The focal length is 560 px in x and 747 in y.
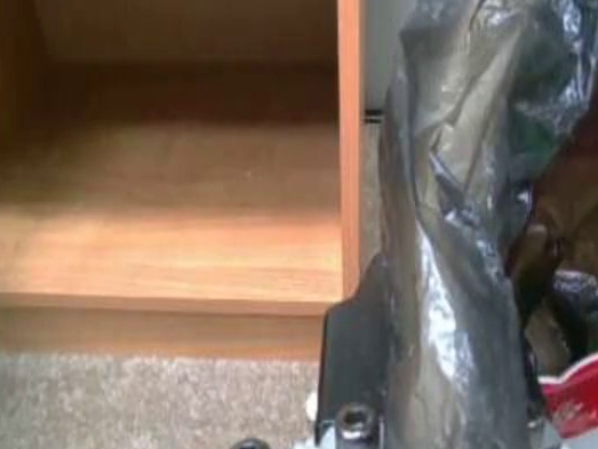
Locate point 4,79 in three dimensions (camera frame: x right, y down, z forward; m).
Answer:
(-0.303, -0.112, 0.632)

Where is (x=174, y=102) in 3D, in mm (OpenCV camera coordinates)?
(-133, -99, 647)

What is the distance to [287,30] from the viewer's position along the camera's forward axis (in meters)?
0.672

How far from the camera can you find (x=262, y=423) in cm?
46.2

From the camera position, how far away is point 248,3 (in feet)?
2.172

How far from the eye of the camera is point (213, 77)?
675 millimetres

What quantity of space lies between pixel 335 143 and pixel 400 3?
0.158 meters

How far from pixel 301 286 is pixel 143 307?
0.419 ft

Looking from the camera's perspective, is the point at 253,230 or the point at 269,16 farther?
the point at 269,16

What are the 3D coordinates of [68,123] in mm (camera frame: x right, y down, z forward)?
(-239, -78, 631)

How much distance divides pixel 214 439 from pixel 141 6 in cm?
39.9

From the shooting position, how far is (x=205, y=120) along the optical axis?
0.621 metres

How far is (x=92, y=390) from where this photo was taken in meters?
0.497

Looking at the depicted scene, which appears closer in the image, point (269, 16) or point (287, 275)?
point (287, 275)

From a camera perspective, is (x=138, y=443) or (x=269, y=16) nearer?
(x=138, y=443)

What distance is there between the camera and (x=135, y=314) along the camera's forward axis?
0.495 metres

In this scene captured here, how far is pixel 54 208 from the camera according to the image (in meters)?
0.546

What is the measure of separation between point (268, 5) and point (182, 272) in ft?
0.941

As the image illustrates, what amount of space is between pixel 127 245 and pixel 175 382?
0.098 metres

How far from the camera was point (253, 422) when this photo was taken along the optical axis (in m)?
0.463

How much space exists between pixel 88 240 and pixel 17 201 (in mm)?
88
